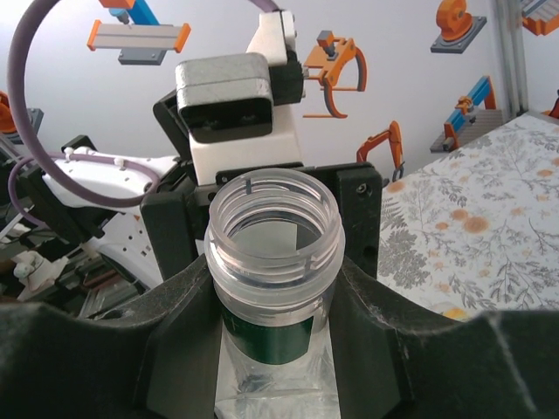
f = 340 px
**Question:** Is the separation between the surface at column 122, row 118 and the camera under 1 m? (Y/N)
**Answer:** Y

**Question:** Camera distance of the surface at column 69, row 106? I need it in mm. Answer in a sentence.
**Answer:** The camera is separated from the surface at column 69, row 106 by 679 mm.

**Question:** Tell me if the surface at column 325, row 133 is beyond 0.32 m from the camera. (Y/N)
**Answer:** Y

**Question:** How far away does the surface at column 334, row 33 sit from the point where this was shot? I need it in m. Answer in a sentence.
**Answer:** From the viewpoint of this photo, the surface at column 334, row 33 is 0.686 m away.

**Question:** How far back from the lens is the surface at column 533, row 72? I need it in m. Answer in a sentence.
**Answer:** The range from the camera to the surface at column 533, row 72 is 0.738 m.

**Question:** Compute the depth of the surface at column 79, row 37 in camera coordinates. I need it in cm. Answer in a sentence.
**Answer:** From the lens, the surface at column 79, row 37 is about 62.3 cm away.

